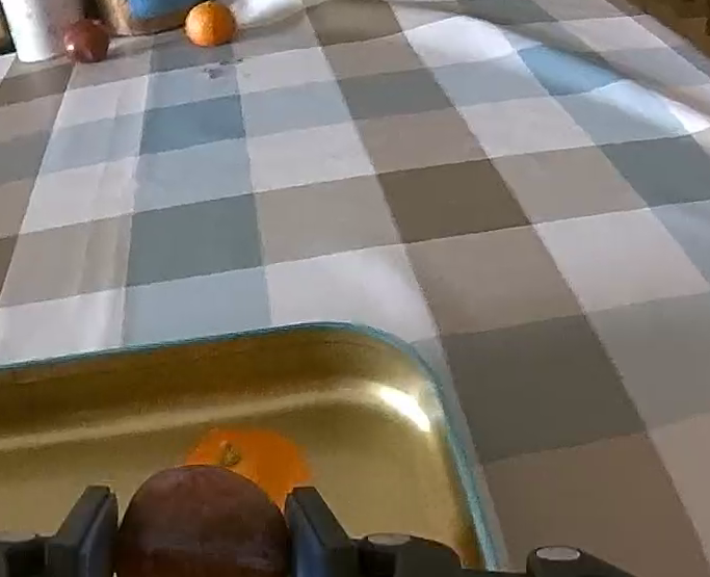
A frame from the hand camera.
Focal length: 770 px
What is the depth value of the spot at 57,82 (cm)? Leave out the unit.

55.2

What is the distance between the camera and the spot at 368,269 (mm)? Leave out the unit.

343

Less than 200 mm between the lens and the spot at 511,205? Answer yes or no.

no

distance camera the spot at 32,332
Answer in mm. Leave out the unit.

323

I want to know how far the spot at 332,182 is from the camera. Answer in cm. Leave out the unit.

40.2

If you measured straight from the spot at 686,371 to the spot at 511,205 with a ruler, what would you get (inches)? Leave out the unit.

5.0

